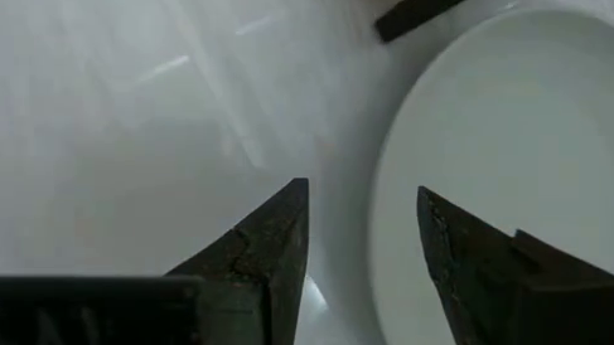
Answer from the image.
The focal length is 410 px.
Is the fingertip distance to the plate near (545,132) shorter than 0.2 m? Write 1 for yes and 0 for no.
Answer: 1
